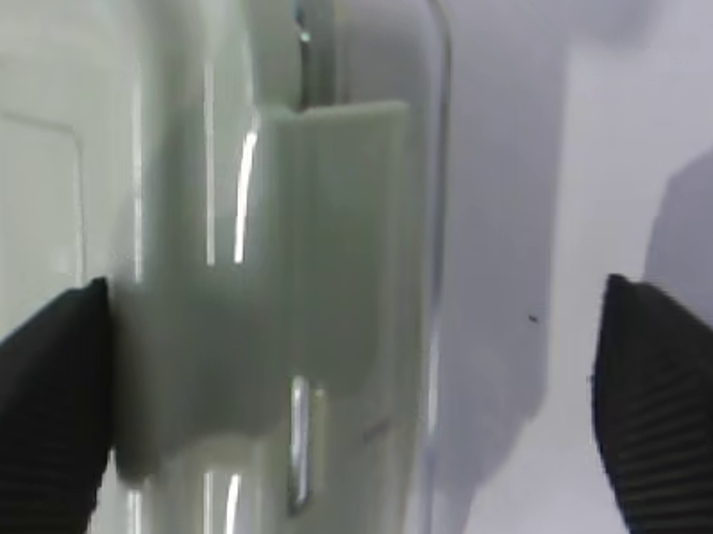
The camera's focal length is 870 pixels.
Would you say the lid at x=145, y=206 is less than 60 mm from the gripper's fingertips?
yes
